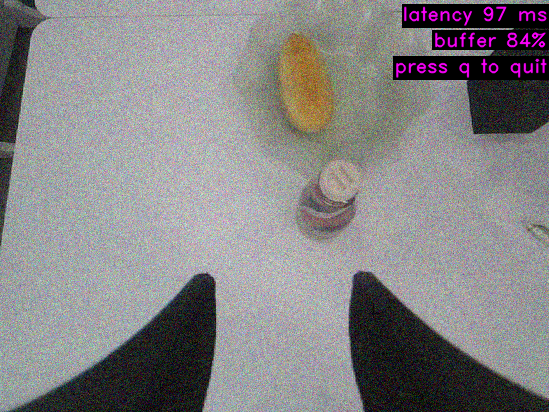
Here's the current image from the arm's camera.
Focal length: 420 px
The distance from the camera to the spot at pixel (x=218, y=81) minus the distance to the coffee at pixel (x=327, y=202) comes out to 18.6 centimetres.
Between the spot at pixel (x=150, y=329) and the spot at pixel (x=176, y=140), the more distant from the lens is the spot at pixel (x=176, y=140).
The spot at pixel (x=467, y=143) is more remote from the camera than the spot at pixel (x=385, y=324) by 42.2 centimetres.
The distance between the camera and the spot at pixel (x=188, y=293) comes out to 10.4 centimetres.
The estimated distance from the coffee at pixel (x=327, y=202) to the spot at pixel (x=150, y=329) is 27.0 centimetres.
